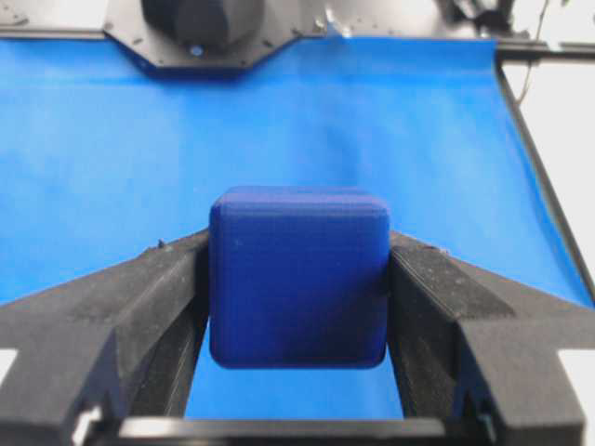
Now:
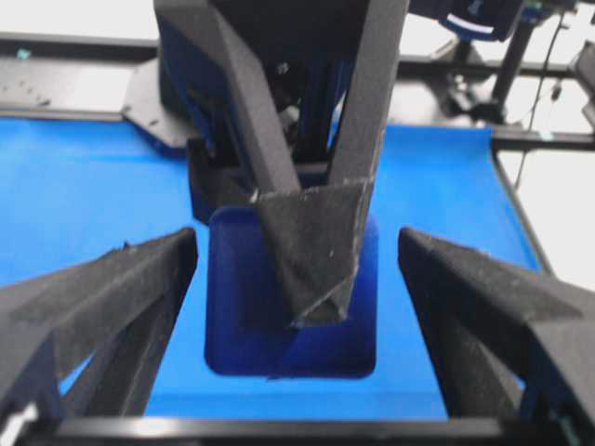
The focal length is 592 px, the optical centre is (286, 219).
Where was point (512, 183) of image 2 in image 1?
[516, 98]
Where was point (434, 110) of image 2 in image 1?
[436, 18]
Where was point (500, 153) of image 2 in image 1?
[504, 65]
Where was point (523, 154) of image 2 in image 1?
[528, 65]
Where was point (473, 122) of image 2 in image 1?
[478, 31]
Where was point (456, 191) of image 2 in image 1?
[458, 109]
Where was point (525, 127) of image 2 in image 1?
[532, 37]
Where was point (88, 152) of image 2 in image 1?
[71, 75]
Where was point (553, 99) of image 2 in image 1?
[563, 4]
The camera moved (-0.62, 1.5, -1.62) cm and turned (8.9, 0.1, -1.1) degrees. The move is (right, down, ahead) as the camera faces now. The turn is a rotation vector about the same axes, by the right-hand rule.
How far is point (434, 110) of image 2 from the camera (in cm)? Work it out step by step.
Match in image 1: (436, 18)
Lens distortion: small
Without the rotation = (436, 18) rotated by (-8.9, -0.1, 1.1) degrees = (432, 119)
Shift in y = 119 - 110 = 9 px, too small to triangulate
Depth by eye ≈ 73.9 cm
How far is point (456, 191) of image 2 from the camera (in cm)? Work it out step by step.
Match in image 1: (458, 109)
Lens distortion: small
Without the rotation = (458, 109) rotated by (-8.9, -0.1, 1.1) degrees = (455, 205)
Shift in y = 205 - 191 = 14 px
Pixels from centre = 205 - 219 = -14 px
Depth = (focal length × move down - pixels from centre × move ahead) / shift = (592 × 1.5 - (-14) × (-1.62)) / 14 = (888 - 22.68) / 14 = 865.32 / 14 = 61.8 cm
